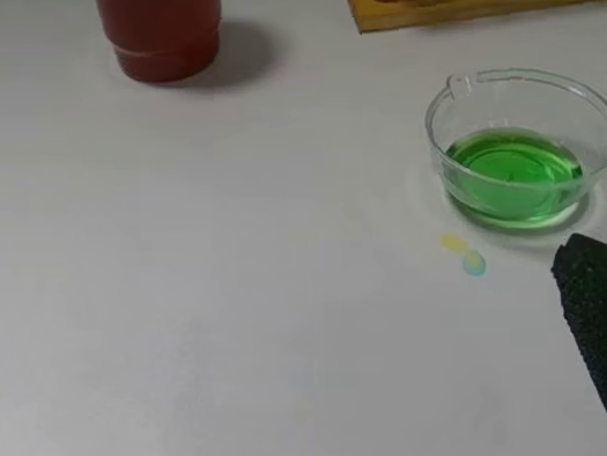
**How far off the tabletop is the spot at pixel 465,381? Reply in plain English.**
It's 0.0cm up.

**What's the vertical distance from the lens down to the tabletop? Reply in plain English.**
It's 28.3cm up.

